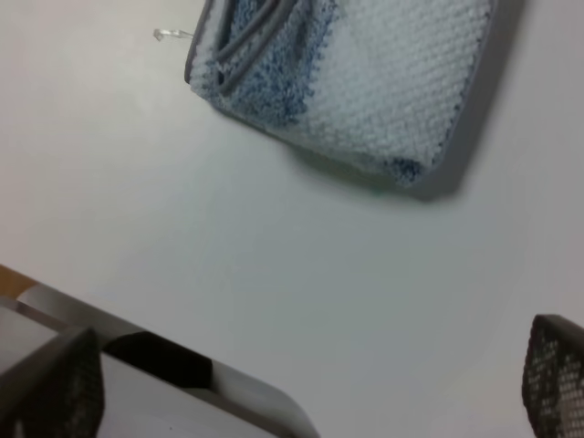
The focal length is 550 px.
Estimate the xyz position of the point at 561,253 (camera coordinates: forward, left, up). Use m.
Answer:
(0.374, -0.178, -0.021)

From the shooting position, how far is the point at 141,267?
409 millimetres

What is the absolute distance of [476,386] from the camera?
1.244ft

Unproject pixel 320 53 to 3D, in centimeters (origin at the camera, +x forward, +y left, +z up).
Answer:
(31.9, -1.5, 9.6)

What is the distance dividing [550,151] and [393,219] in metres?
0.113

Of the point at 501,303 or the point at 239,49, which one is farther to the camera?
the point at 501,303

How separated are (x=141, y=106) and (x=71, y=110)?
2.13 inches

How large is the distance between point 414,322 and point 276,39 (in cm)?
20.9

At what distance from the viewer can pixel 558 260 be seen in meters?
0.374

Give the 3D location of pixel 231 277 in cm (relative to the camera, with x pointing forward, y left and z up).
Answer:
(40.2, 4.6, -4.1)

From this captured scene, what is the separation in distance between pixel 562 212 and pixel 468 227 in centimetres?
6.1

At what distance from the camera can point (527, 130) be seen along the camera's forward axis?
378mm

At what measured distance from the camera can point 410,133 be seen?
32.7 cm

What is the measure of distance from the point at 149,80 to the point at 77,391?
0.344m

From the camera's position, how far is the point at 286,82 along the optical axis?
1.000 feet

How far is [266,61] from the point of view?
0.983ft

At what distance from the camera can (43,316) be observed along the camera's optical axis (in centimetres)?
41.8

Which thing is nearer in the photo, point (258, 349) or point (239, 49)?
point (239, 49)

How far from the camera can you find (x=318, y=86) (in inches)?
12.33

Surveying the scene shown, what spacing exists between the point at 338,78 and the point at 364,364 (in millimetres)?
196

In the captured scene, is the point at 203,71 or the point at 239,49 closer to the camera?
the point at 239,49
